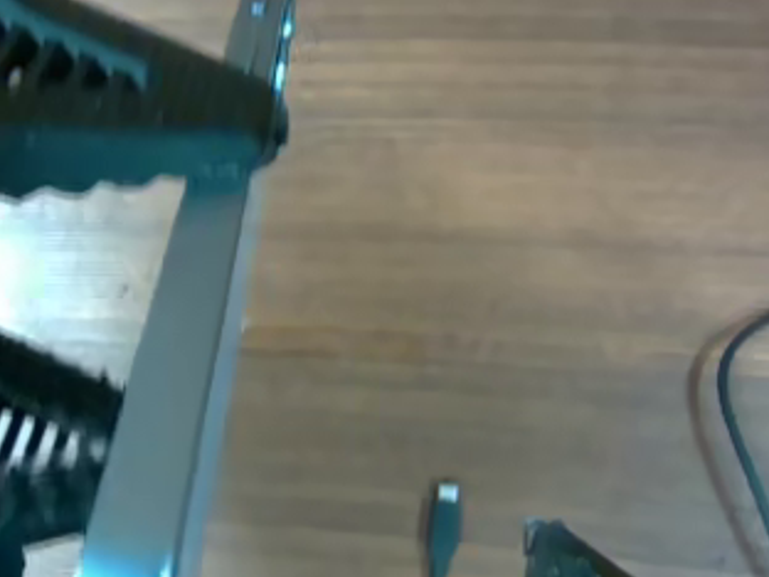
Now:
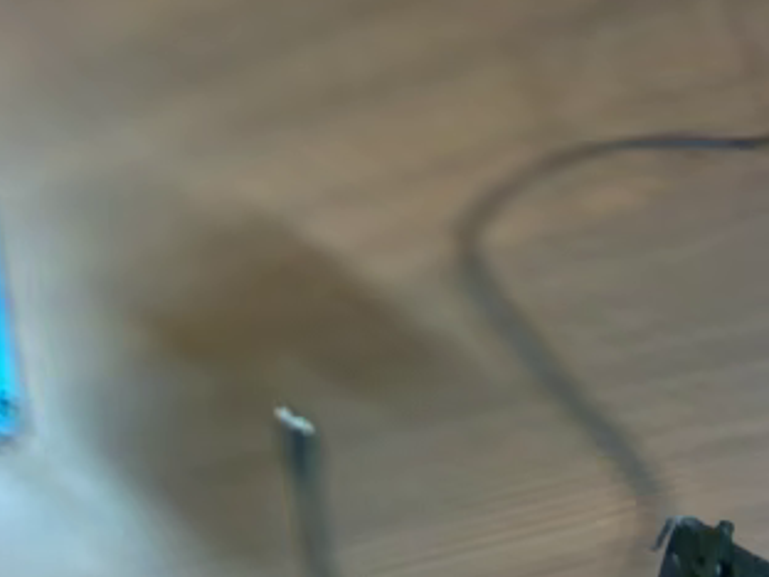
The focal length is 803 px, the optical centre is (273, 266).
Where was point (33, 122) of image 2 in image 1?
[224, 0]
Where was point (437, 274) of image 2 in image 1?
[671, 376]
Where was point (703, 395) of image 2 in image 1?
out of view
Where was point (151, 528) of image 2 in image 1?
[220, 548]
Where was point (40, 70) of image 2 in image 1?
out of view
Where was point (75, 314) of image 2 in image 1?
hidden
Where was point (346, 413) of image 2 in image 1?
[507, 498]
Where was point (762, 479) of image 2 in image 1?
out of view
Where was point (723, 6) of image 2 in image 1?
out of view
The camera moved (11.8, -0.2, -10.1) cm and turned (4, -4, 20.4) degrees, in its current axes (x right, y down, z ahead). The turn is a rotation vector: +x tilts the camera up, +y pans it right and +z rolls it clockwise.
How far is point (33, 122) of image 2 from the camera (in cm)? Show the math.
Match in image 1: (224, 0)
Lens distortion: small
With the camera's turn undone = (224, 0) rotated by (-4, 4, -20.4) degrees = (202, 84)
Disparity in x = 202 − 33 = 169 px
Pixels from centre = 202 − 273 = -71 px
Depth = (focal length × move right − pixels from centre × move ahead) ÷ disparity = (803 × 11.8 − (-71) × (-10.1)) ÷ 169 = (9475.4 − 717.1) ÷ 169 = 8758.3 ÷ 169 = 51.8 cm
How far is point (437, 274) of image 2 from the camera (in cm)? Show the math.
Match in image 1: (671, 376)
Lens distortion: small
With the camera's turn undone = (671, 376) rotated by (-4, 4, -20.4) degrees = (769, 275)
Disparity in x = 769 − 437 = 332 px
Pixels from centre = 769 − 273 = 496 px
Depth = (focal length × move right − pixels from centre × move ahead) ÷ disparity = (803 × 11.8 − 496 × (-10.1)) ÷ 332 = (9475.4 − (-5009.6)) ÷ 332 = 14485 ÷ 332 = 43.6 cm
